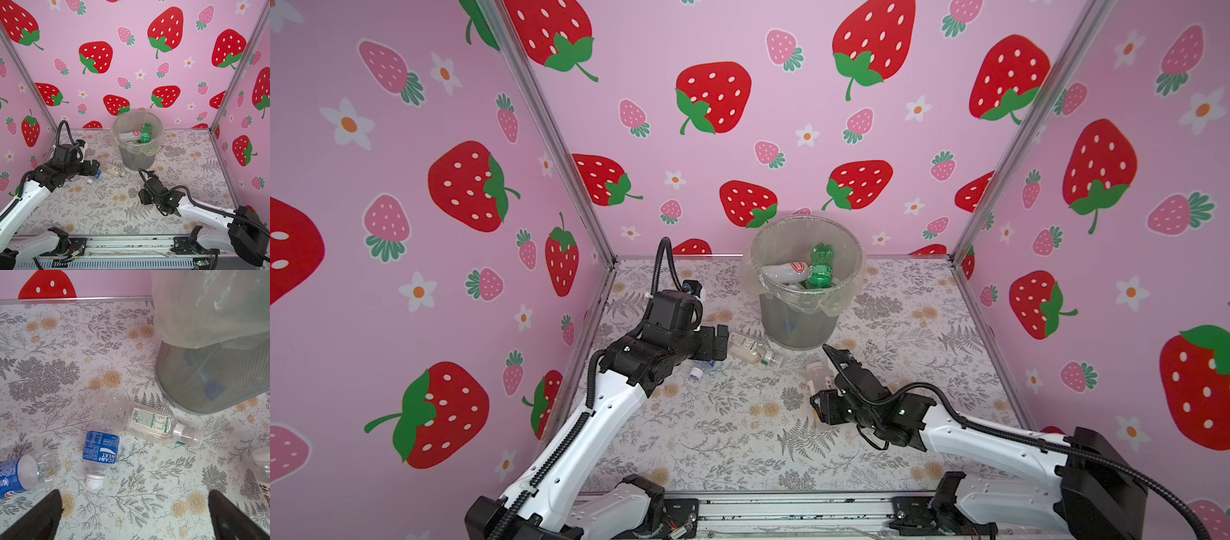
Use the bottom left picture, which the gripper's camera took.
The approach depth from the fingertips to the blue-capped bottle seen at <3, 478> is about 11.0 centimeters.
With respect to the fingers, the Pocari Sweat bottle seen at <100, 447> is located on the left.
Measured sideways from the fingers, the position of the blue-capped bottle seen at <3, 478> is 20.6 centimeters left.
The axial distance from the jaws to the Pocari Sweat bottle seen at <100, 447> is 14.5 centimeters.
